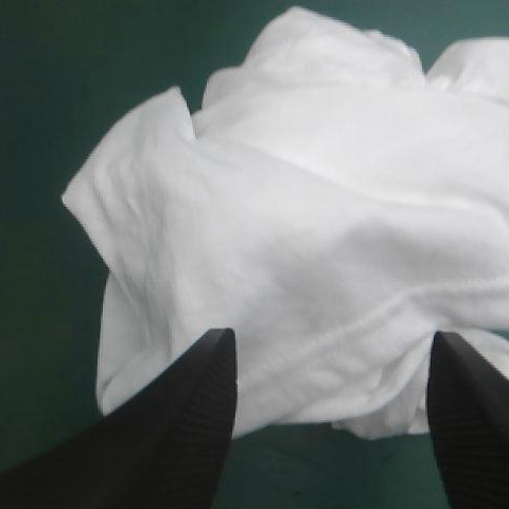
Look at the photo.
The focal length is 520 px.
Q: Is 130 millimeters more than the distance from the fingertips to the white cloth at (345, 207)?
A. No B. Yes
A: B
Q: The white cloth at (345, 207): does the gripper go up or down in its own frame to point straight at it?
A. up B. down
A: A
